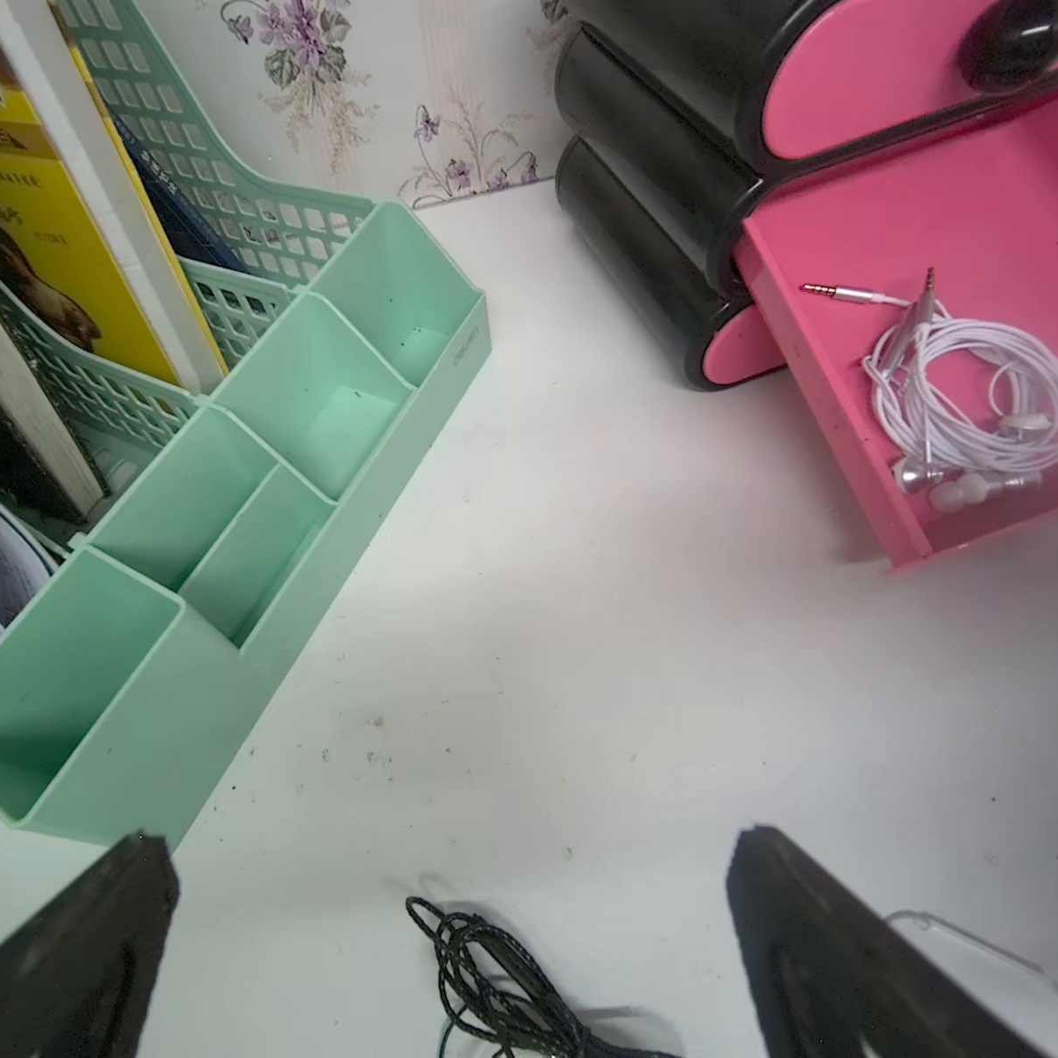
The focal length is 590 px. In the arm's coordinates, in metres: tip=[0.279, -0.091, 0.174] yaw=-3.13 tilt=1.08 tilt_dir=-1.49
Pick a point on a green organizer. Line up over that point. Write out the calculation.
Green organizer: pixel (107, 670)
Where the gripper would land: (510, 918)
Gap right in the image ≈ -0.174 m
Gap up in the image ≈ 0.089 m
Image right, in the arm's axes = (cos(yaw), sin(yaw)) = (cos(-3.13), sin(-3.13)) = (-1.000, -0.012)
Image up, in the arm's axes = (-sin(yaw), cos(yaw)) = (0.012, -1.000)
Move = gap right · image right + gap up · image up = -0.174 · (-1.000, -0.012) + 0.089 · (0.012, -1.000) = (0.175, -0.087) m
New position = tip + move = (0.279, -0.091) + (0.175, -0.087) = (0.454, -0.178) m
Distance to move = √(0.175² + (-0.087)²) = 0.195 m
Already lined up (within 0.02 m)? 0.195 ≥ 0.02, so no
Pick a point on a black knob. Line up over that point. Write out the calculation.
Black knob: pixel (1018, 38)
Where the gripper would land: (510, 918)
Gap right in the image ≈ 0.203 m
Gap up in the image ≈ 0.237 m
Image right, in the arm's axes = (cos(yaw), sin(yaw)) = (cos(-3.13), sin(-3.13)) = (-1.000, -0.012)
Image up, in the arm's axes = (-sin(yaw), cos(yaw)) = (0.012, -1.000)
Move = gap right · image right + gap up · image up = 0.203 · (-1.000, -0.012) + 0.237 · (0.012, -1.000) = (-0.200, -0.239) m
New position = tip + move = (0.279, -0.091) + (-0.200, -0.239) = (0.079, -0.330) m
Distance to move = √((-0.200)² + (-0.239)²) = 0.312 m
Already lined up (within 0.02 m)? 0.312 ≥ 0.02, so no
